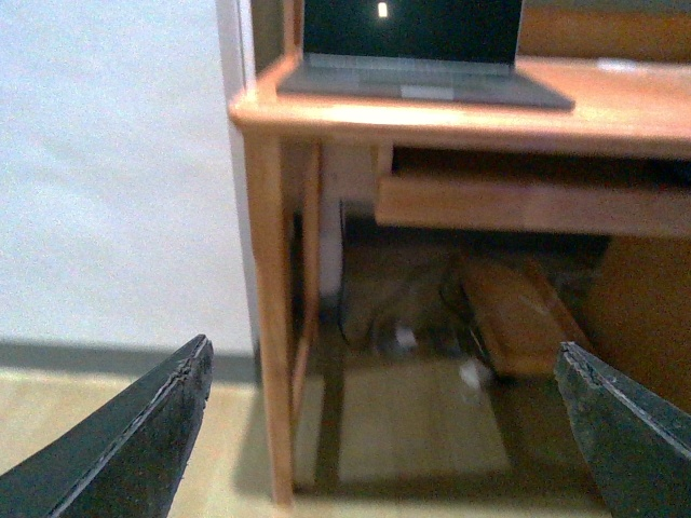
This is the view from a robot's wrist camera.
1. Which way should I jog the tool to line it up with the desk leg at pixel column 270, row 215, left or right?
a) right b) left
b
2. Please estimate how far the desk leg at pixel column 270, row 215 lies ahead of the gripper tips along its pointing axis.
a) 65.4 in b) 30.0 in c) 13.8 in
c
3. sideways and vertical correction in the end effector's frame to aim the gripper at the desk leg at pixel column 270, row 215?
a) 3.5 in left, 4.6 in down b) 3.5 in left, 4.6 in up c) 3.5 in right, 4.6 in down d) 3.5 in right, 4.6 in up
a
